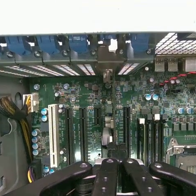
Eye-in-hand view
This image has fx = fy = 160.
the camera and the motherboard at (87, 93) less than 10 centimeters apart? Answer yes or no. No
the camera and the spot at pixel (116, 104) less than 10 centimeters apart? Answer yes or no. No
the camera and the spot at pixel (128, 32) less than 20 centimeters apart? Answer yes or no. Yes
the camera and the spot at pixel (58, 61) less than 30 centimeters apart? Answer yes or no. Yes
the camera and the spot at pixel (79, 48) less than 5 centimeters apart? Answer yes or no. No
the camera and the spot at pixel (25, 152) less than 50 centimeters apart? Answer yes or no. Yes
